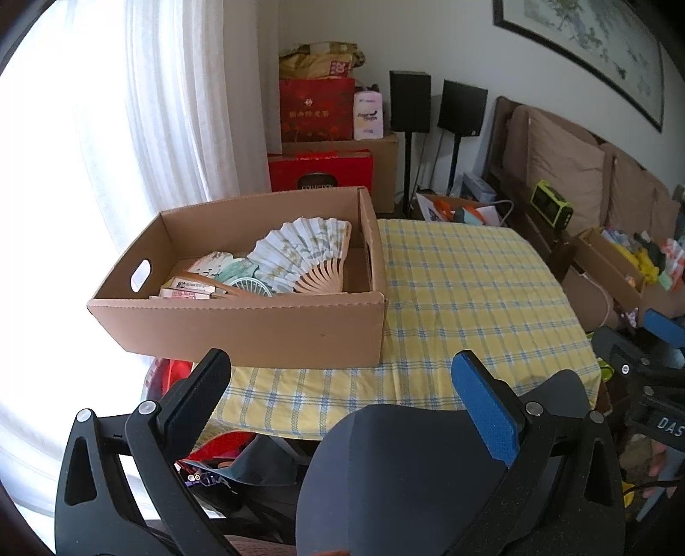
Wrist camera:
Pixel (553,368) lies at roughly 9.9 inches from the camera.
Pixel (536,144) lies at roughly 29.5 inches from the camera.
Pixel (457,460) lies at roughly 6.5 inches from the camera.
Pixel (432,282) lies at roughly 15.1 inches from the camera.
